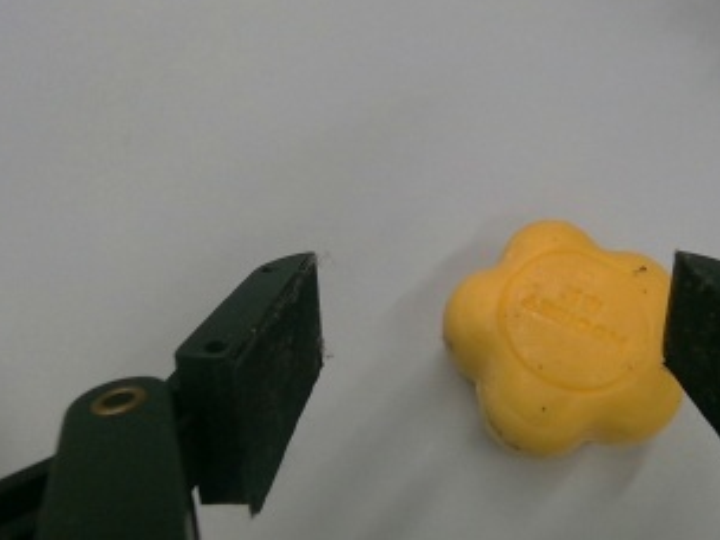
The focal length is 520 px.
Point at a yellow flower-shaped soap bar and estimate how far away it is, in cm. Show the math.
Position in the image: (560, 335)
Edges: (544, 221), (577, 446)
Size in the image = √((577 − 544)² + (446 − 221)²) = 227 px
True size ≈ 6.1 cm
Depth = focal length × true size ÷ size in the image = 520 × 6.1 ÷ 227 = 14.0 cm
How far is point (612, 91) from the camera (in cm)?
21.7
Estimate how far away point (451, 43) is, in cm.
23.1
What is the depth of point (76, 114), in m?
0.211
